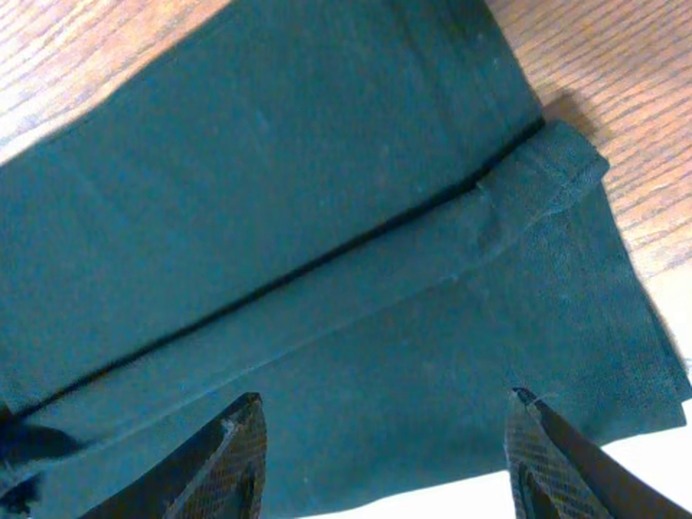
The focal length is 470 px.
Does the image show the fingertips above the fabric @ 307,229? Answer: no
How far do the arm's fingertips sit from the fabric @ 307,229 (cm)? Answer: approx 16.3 centimeters
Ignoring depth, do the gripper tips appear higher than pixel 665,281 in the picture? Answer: no
